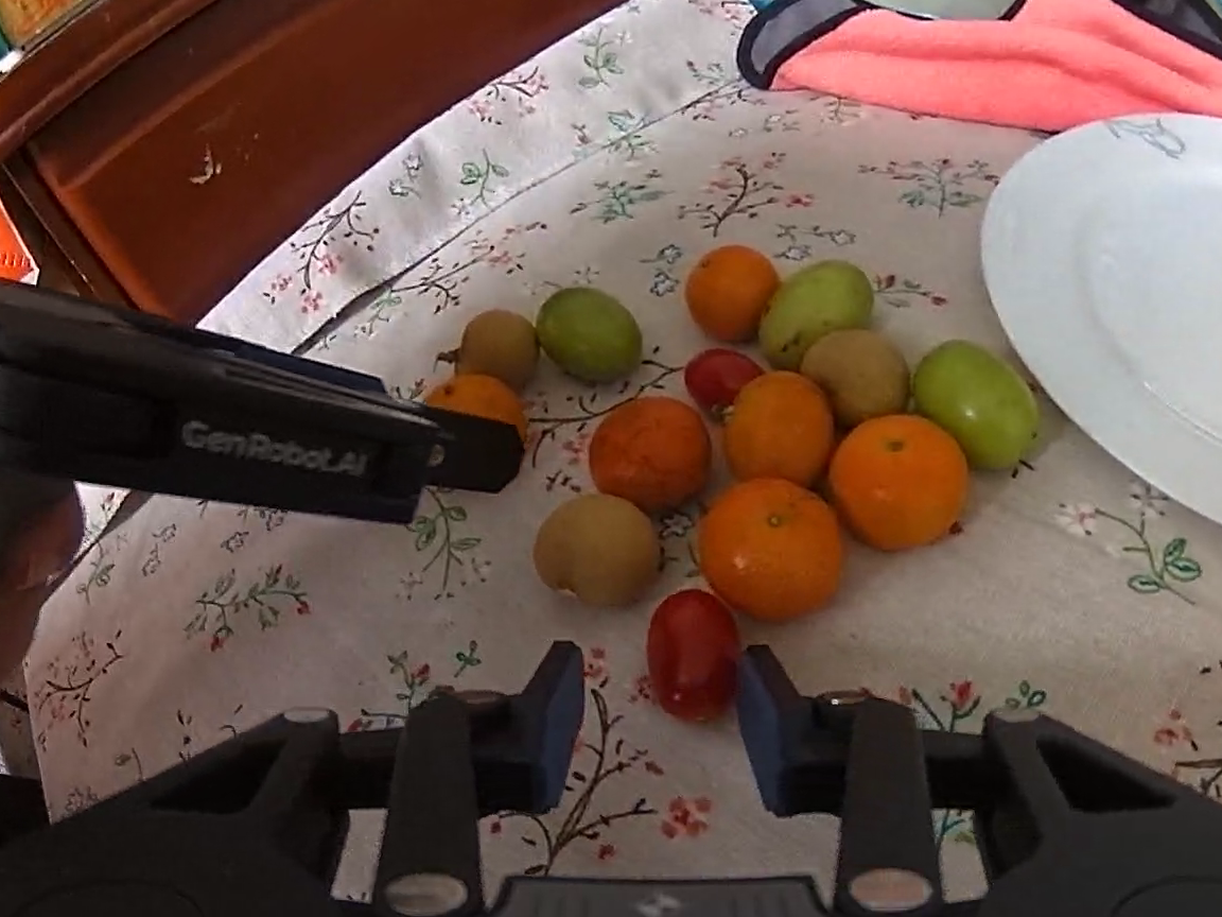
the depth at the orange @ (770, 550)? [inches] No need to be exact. 7 in.
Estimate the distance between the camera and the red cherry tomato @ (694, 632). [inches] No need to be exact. 7 in.
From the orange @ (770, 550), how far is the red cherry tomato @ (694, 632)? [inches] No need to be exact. 1 in.
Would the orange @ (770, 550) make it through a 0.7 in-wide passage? No.
